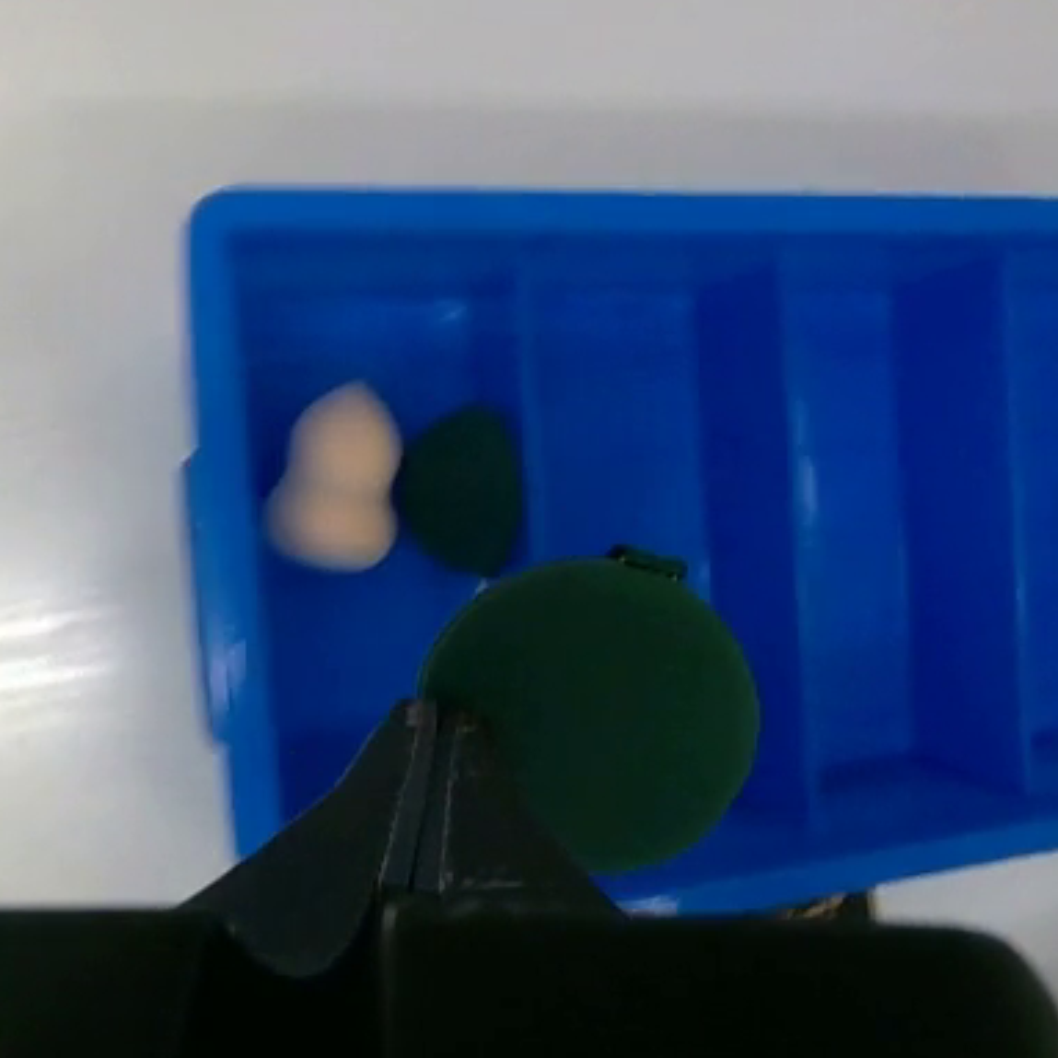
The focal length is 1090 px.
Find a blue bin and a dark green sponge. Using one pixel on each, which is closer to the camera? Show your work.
Blue bin: pixel (954, 446), depth: about 37.1 cm
Dark green sponge: pixel (609, 683), depth: about 14.3 cm
Depths: 14.3 < 37.1
Closer: dark green sponge
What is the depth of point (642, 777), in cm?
14.6
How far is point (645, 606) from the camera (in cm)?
14.1
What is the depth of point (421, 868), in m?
0.089
